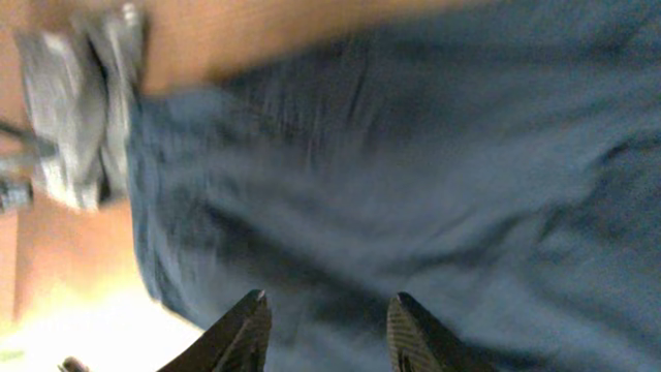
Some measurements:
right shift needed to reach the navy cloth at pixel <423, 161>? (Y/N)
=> Y
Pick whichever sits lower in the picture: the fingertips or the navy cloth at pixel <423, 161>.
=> the fingertips
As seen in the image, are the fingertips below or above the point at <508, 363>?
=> above
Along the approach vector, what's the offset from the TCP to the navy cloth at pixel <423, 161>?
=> 13.2 cm
